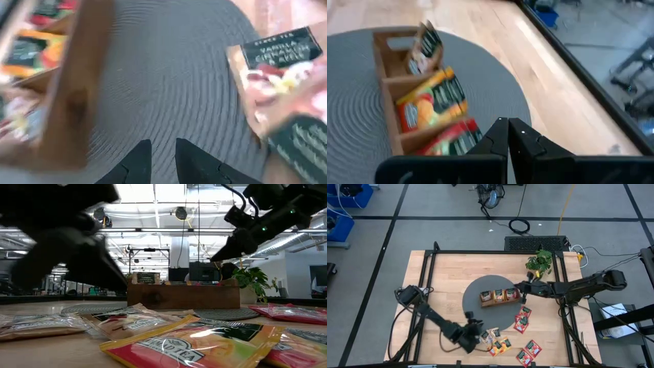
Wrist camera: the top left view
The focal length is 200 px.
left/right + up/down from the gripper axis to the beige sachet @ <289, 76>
right: 84 mm, up: 32 mm
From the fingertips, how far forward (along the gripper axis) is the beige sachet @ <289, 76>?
31 mm
